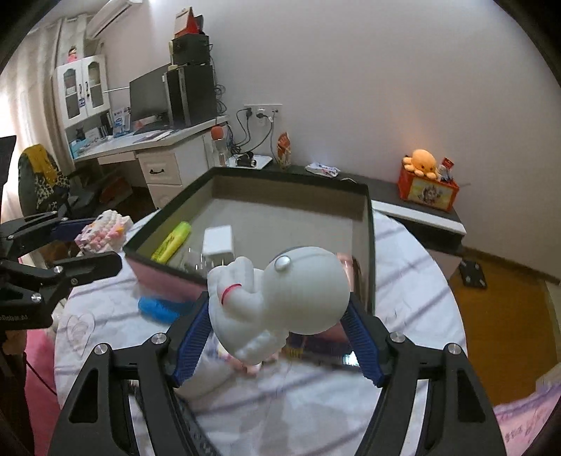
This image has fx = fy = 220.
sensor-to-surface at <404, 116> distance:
87.2cm
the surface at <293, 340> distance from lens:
18.0cm
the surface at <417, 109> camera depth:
81.4cm
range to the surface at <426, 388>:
13.1cm
